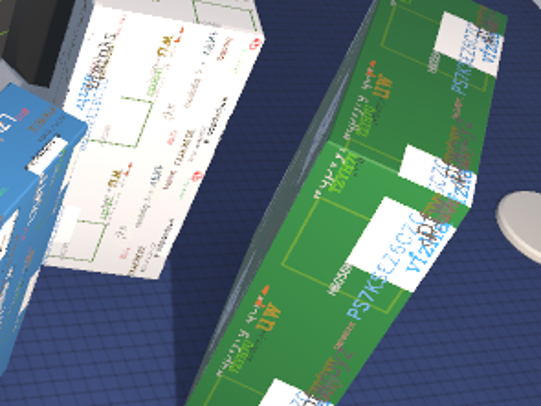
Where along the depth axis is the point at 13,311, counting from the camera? ~54.1 centimeters
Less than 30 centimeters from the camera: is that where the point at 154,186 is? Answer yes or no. no
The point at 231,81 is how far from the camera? ~59.6 centimeters
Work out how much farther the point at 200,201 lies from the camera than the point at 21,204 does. ~30.1 centimeters
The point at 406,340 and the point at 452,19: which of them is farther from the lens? the point at 406,340
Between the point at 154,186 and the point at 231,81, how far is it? ~7.6 centimeters
